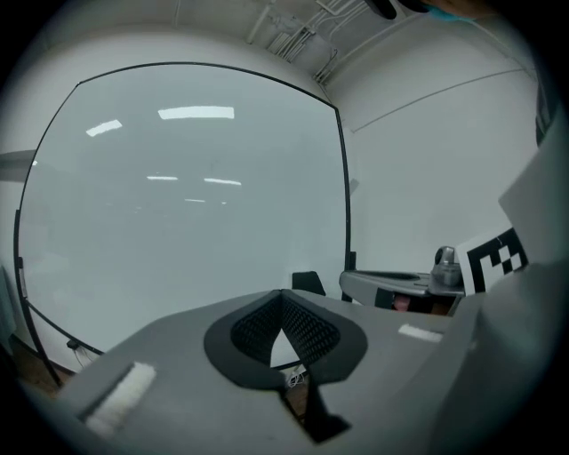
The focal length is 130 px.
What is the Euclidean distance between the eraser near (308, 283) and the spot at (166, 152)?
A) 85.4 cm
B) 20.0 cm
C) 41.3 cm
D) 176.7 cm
C
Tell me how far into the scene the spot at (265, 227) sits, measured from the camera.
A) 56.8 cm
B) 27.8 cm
B
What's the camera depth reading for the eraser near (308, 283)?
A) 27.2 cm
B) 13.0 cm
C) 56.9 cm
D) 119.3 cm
A
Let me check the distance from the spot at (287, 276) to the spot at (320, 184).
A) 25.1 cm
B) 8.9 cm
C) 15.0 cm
A
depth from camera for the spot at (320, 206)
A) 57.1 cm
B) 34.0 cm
B
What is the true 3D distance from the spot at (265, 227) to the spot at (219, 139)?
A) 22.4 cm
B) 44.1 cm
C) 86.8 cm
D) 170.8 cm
A
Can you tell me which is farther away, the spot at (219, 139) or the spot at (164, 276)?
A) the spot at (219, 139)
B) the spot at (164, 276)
A
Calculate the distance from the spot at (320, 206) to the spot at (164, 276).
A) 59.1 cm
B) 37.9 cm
B
